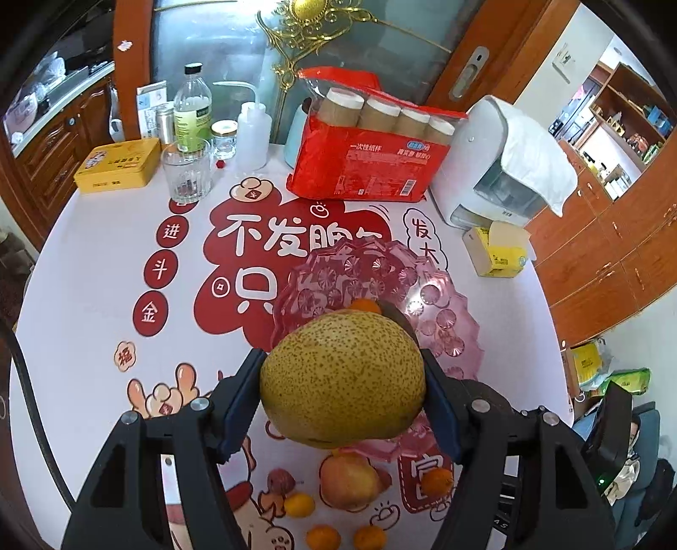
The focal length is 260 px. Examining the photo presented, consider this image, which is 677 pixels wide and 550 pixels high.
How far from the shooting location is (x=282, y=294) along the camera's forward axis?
271mm

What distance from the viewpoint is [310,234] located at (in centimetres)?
40.8

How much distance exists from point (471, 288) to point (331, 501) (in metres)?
0.433

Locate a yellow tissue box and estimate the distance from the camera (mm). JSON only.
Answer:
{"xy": [496, 249], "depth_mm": 460}

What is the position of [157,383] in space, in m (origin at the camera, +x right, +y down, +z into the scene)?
(-0.215, 0.115, 0.243)

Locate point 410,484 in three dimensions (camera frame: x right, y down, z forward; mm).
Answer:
(99, 266, 267)

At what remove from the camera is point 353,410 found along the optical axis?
7.7 centimetres

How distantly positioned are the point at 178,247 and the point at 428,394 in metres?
0.374

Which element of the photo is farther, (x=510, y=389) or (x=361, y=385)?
(x=510, y=389)

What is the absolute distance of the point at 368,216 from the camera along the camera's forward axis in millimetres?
467

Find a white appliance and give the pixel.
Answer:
(499,169)

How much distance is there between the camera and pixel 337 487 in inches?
8.01

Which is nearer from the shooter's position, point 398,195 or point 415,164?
point 415,164

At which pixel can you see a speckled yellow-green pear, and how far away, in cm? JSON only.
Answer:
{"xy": [343, 380], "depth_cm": 7.9}

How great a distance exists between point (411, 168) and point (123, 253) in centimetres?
50.8

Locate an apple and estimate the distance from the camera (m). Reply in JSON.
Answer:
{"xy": [351, 482], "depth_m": 0.203}

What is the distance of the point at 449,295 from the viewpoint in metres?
0.354

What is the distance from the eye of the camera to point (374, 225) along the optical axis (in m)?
0.459

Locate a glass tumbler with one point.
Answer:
[185, 173]

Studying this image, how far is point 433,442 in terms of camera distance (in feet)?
0.780

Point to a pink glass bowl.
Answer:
(449, 304)

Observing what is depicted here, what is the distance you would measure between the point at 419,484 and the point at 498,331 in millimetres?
320

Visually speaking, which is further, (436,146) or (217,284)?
(436,146)
